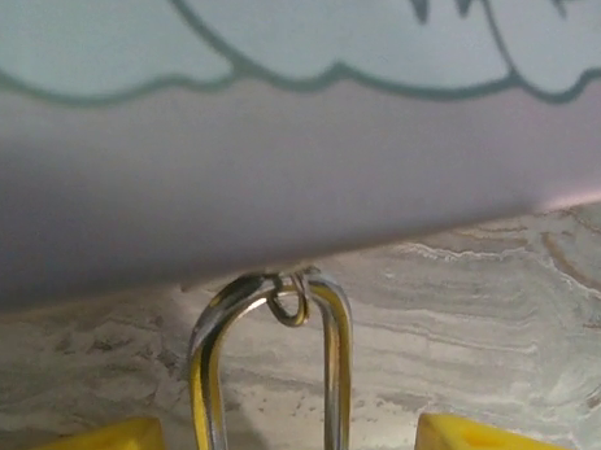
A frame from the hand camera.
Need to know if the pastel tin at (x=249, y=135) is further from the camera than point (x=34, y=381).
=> no
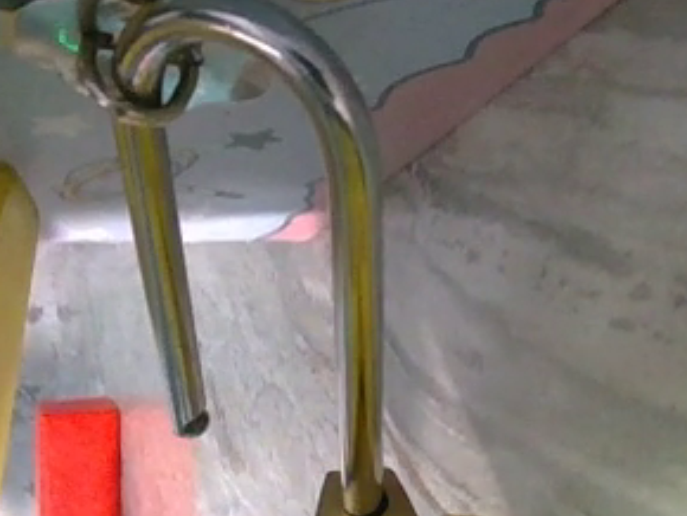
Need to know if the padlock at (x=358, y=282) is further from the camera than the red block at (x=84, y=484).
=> no
